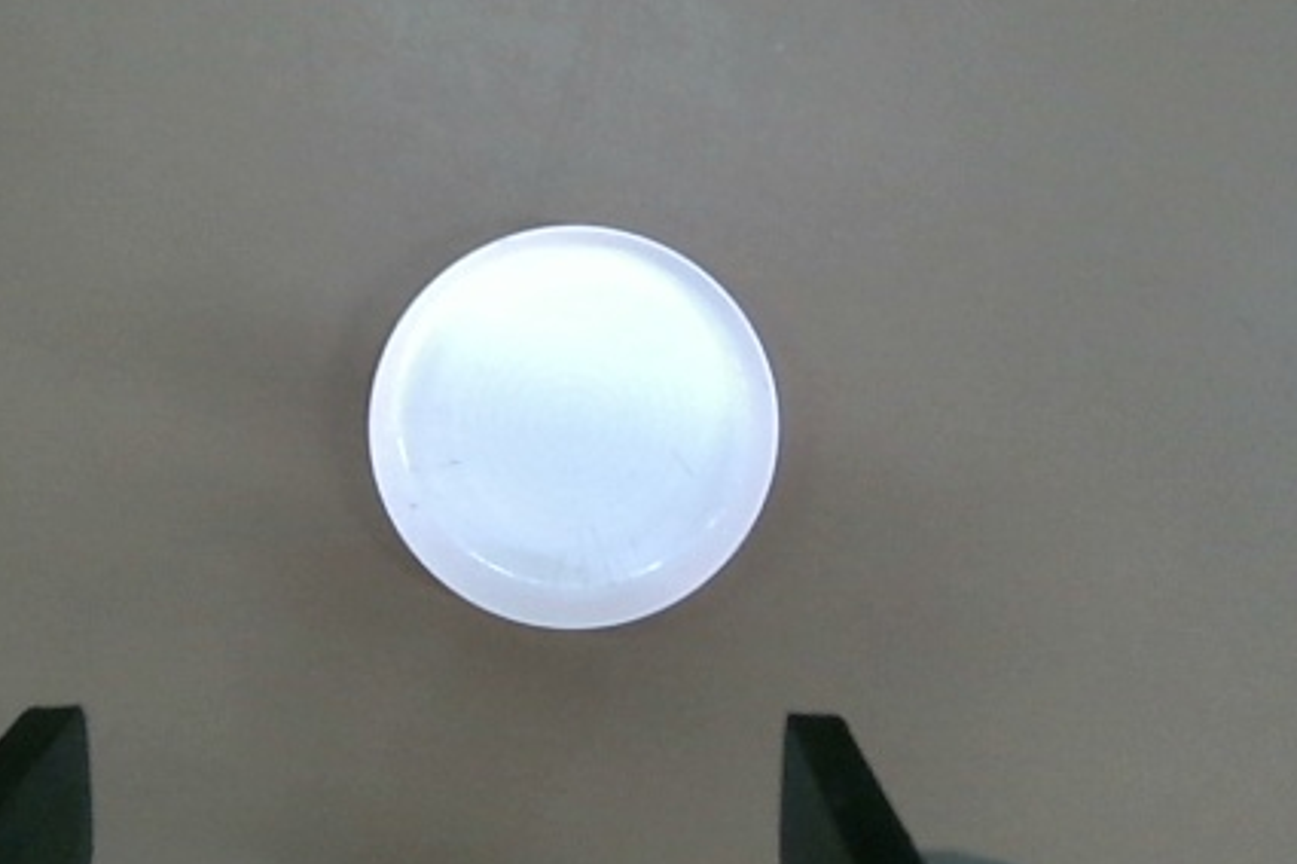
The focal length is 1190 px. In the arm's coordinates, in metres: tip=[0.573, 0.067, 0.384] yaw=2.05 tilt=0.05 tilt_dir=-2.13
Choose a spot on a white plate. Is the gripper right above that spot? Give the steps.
White plate: pixel (575, 392)
Spot straight below the gripper: (516, 381)
Offset right in the picture: about 0.028 m
Offset up in the picture: about -0.005 m
Picture right, in the arm's axes = (cos(yaw), sin(yaw)) = (cos(2.05), sin(2.05)) = (-0.461, 0.887)
Picture up, in the arm's axes = (-sin(yaw), cos(yaw)) = (-0.887, -0.461)
Move = offset right * picture right + offset up * picture up = 0.028 * (-0.461, 0.887) + (-0.005) * (-0.887, -0.461) = (-0.008, 0.027) m
Target = tip + move = (0.573, 0.067) + (-0.008, 0.027) = (0.565, 0.094) m
Length of the move = sqrt((-0.008)^2 + 0.027^2) = 0.028 m
Lined up (within 0.02 m)? 0.028 >= 0.02, so no
